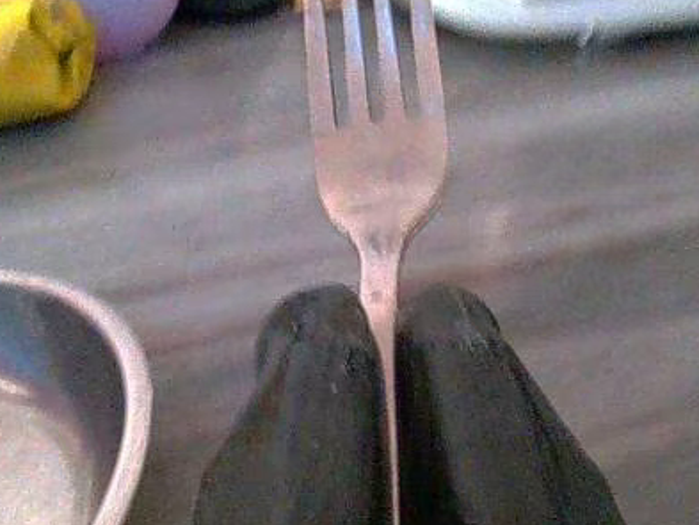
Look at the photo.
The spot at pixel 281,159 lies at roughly 314 mm from the camera.
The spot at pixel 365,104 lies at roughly 127 mm from the camera.
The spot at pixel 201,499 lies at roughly 64 mm from the camera.
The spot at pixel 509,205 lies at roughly 259 mm from the camera.
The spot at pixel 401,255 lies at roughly 116 mm from the camera.
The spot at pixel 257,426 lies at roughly 68 mm from the camera.
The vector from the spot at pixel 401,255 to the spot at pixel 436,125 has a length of 25 mm.
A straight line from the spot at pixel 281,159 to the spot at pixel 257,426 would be 254 mm long.
